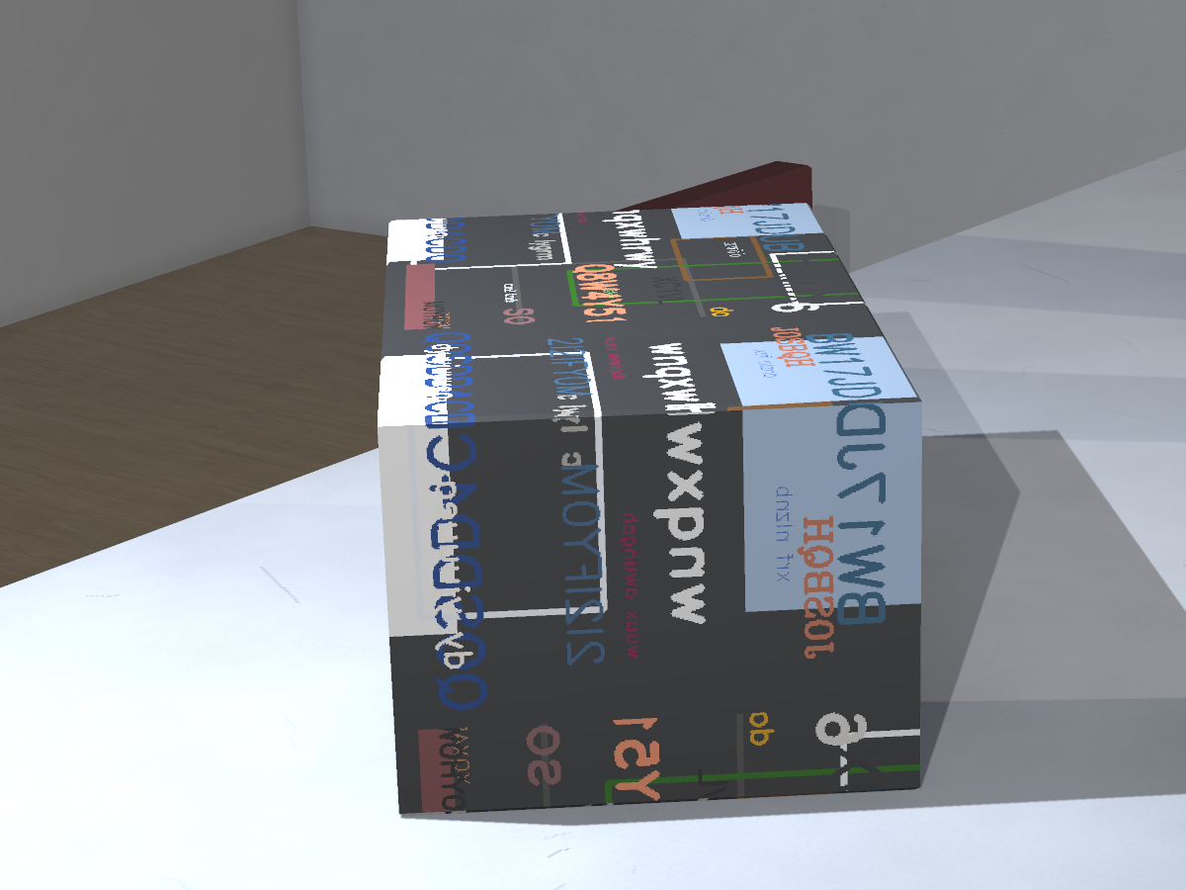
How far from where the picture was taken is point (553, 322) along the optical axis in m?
0.538

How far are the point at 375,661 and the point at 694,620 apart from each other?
0.102 metres

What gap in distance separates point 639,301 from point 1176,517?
6.30 inches

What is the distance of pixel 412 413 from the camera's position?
484mm

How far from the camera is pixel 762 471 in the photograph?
1.598ft

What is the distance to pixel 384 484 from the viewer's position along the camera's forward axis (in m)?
0.484

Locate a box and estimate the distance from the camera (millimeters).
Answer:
(644, 513), 488 millimeters

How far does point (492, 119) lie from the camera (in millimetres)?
4557

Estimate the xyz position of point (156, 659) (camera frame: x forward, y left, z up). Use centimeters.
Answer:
(57.9, 9.0, -4.4)

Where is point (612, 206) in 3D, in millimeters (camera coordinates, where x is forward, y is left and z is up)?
(4470, -31, 379)

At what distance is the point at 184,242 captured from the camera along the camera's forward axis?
15.030ft

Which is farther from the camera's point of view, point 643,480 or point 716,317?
point 716,317

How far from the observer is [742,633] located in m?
0.496

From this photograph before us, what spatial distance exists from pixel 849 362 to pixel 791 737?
6.8cm

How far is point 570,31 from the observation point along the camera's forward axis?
4.423 m

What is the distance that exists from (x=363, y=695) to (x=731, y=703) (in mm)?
91

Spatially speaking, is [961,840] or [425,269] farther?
[425,269]

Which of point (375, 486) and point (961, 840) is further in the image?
point (375, 486)
